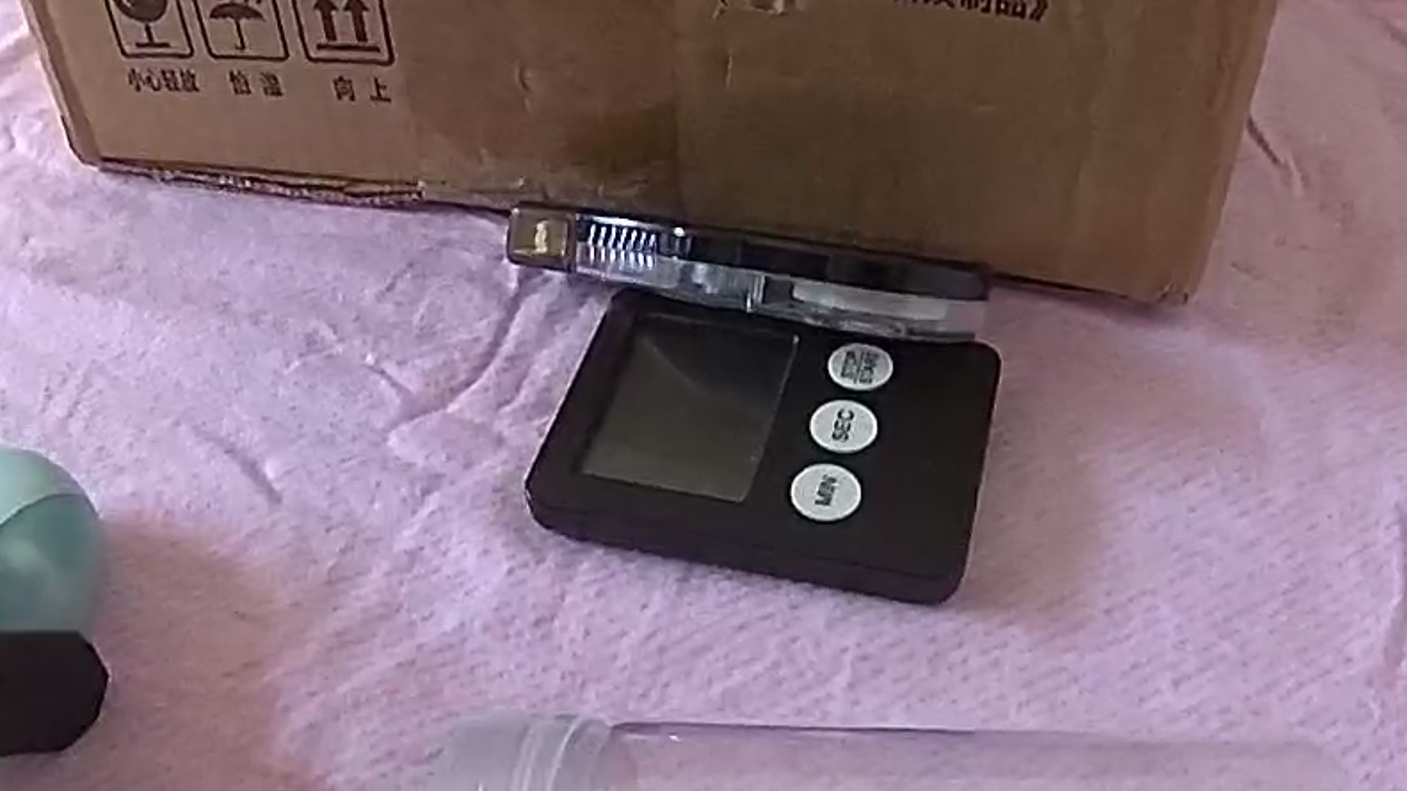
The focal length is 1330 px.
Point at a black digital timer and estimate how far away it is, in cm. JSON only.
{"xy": [703, 432], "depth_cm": 21.1}
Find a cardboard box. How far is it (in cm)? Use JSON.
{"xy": [1011, 71], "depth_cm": 20.7}
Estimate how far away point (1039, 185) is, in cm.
22.4
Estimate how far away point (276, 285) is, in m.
0.234
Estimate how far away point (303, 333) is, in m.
0.227
